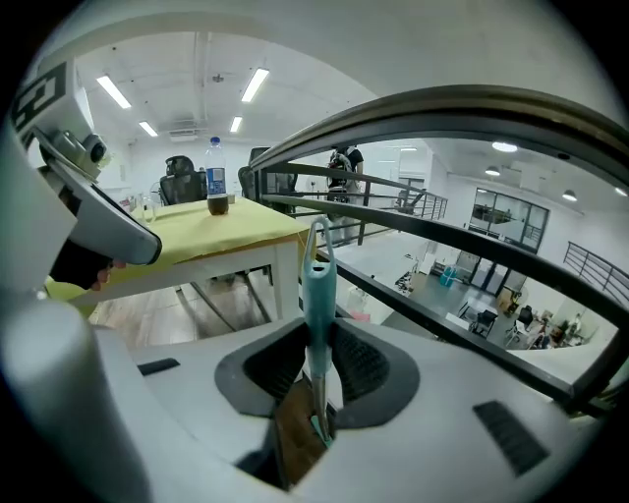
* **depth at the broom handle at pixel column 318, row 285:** 9.0 cm
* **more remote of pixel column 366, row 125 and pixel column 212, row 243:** pixel column 366, row 125
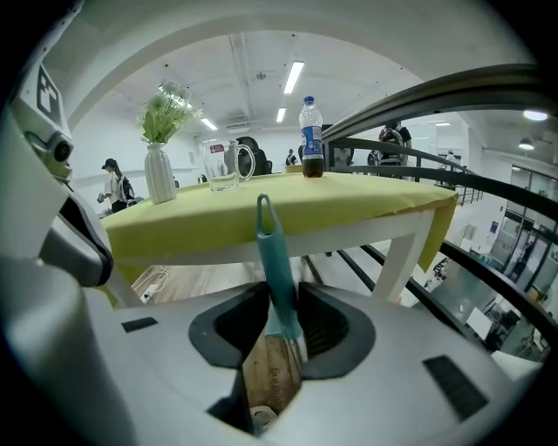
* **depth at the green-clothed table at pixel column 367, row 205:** 10.1 cm
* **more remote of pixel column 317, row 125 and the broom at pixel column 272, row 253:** pixel column 317, row 125
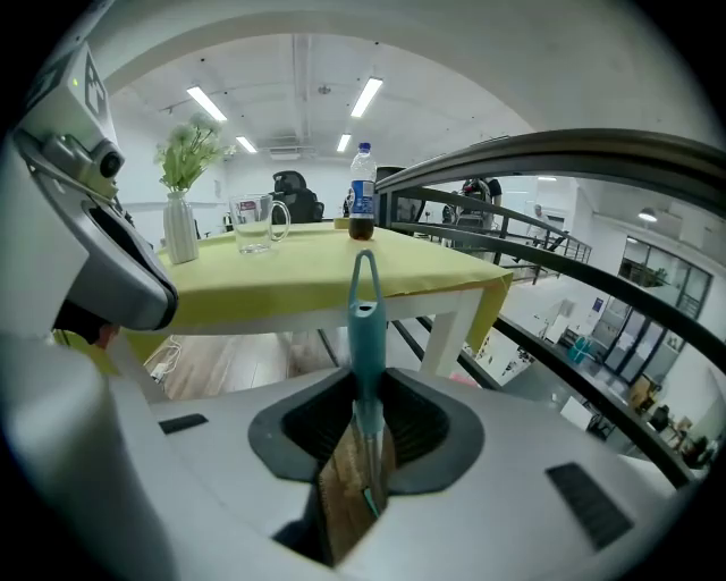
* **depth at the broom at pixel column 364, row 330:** 9.2 cm
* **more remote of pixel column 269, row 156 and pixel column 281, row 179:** pixel column 269, row 156
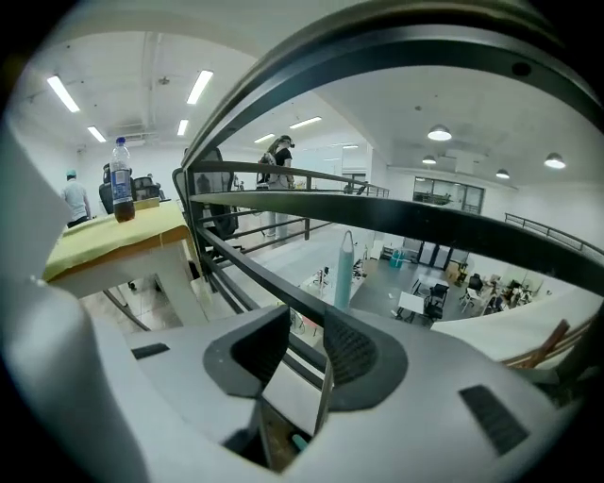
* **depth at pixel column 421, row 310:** 280.7 cm
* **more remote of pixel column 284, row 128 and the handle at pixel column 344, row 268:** pixel column 284, row 128
